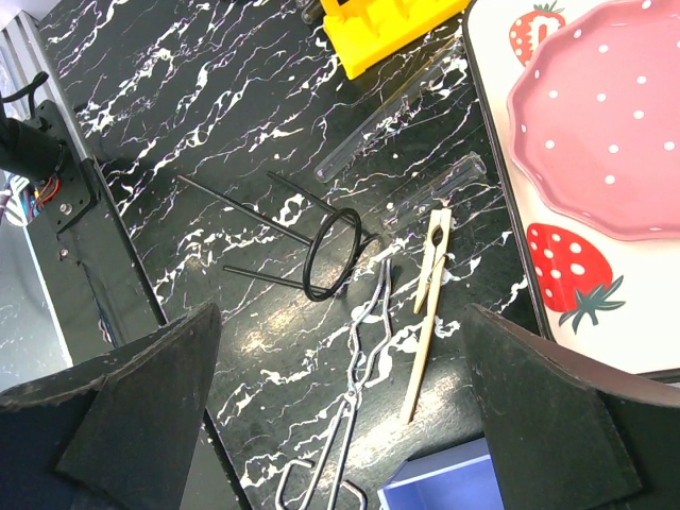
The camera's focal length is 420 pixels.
- Must the tray at pixel column 629, row 335 go left or right to be in the horizontal centre of the picture?
- left
- which way does the tray at pixel column 629, row 335 move in the image to get to the yellow holed rack at pixel column 367, row 31, up or down?
- up
- Which way in the image, up or down, should the robot move the plate at pixel column 593, row 103 to put it at the tray at pixel column 629, row 335?
- down
- Relative to the yellow holed rack at pixel column 367, row 31, is the tray at pixel column 629, row 335 on the left or the right in the image?
- right
- Would the gripper be described as being to the right of the plate at pixel column 593, row 103? Write 1 for yes and 0 for no.
- 0
